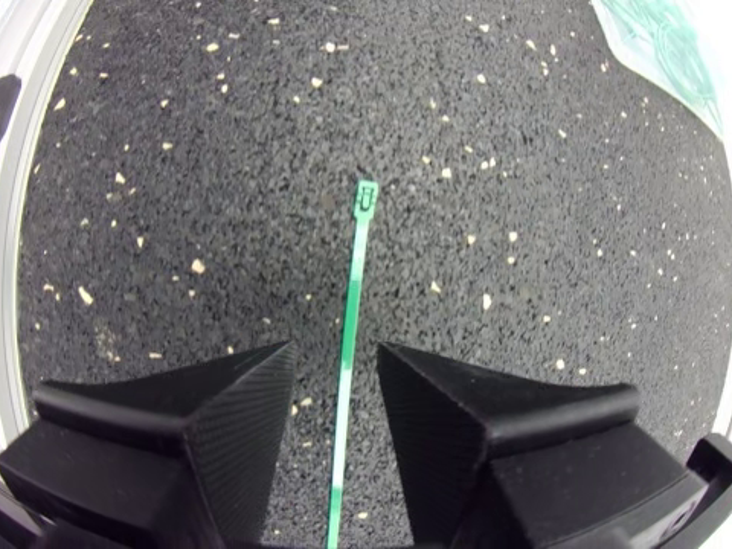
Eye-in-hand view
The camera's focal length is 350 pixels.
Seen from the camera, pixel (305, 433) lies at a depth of 0.136m.
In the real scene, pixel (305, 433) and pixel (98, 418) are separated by 0.113m, point to point.
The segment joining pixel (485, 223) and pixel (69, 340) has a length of 0.202m.
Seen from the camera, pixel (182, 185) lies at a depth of 0.127m.
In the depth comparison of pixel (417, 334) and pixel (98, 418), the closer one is pixel (98, 418).
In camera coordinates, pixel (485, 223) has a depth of 0.148m.
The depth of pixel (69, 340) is 0.117m.
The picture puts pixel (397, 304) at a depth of 0.141m.
